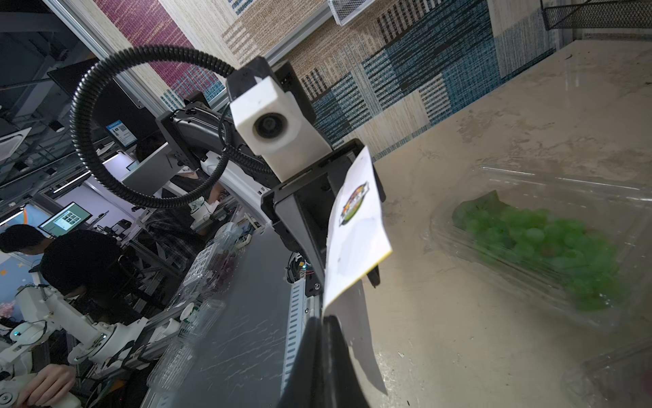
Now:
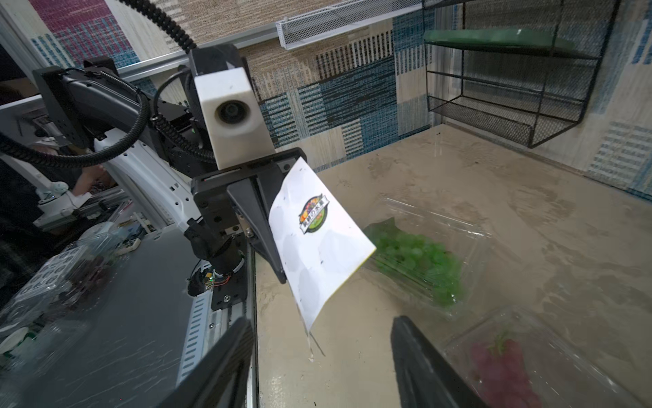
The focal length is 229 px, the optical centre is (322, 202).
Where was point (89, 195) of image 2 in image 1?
[217, 202]
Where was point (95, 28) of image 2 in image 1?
[192, 72]
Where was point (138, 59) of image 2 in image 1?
[223, 87]
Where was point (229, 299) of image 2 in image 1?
[319, 286]
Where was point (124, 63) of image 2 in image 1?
[215, 93]
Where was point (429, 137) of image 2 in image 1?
[552, 68]
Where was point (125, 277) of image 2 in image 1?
[243, 266]
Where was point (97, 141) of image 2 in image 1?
[202, 162]
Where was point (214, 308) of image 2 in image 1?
[308, 295]
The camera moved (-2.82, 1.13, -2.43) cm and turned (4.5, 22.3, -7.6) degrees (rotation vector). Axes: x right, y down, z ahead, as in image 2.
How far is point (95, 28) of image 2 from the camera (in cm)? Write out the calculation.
In image 1: (192, 72)
Lens distortion: small, but non-square pixels can throw off triangulation
Depth ≈ 51.7 cm
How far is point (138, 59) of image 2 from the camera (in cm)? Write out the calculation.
In image 1: (223, 87)
Lens distortion: small, but non-square pixels can throw off triangulation
Depth ≈ 56.2 cm
